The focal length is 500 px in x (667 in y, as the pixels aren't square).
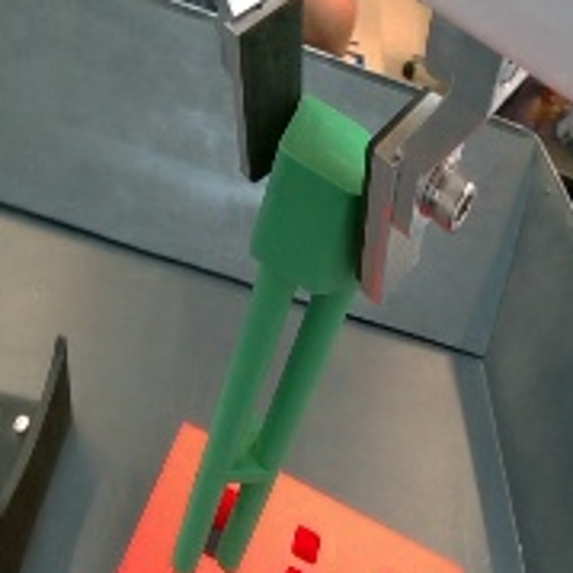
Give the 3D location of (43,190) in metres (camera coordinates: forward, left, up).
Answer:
(0.538, 0.258, 0.077)

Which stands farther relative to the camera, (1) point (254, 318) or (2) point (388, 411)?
(2) point (388, 411)

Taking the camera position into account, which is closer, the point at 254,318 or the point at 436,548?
the point at 254,318

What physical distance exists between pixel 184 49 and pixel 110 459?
13.28 inches

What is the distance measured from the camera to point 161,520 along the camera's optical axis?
1.114 ft

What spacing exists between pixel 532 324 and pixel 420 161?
0.482 metres

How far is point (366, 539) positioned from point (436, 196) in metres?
0.303

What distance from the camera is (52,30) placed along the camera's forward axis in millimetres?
545

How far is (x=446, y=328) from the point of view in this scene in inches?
22.53

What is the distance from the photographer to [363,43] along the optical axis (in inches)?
110.69

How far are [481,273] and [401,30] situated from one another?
2.812m

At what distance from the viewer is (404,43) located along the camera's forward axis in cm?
296.8

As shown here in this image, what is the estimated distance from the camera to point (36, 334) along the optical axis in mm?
460

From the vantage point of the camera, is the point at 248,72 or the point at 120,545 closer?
the point at 248,72

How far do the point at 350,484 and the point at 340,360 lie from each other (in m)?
0.112

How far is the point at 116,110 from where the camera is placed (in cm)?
54.8

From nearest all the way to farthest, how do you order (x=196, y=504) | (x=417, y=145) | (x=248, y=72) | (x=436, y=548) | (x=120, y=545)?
(x=417, y=145)
(x=248, y=72)
(x=196, y=504)
(x=120, y=545)
(x=436, y=548)

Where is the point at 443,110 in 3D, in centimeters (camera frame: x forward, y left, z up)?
(10.0, -3.2, 2.7)

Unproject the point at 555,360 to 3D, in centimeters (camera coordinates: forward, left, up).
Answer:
(48.0, -26.5, -5.4)

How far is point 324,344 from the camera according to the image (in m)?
0.159

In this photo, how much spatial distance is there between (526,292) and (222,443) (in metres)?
0.472

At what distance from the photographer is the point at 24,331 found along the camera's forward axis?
0.459 metres

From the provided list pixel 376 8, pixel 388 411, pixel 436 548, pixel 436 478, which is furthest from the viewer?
pixel 376 8
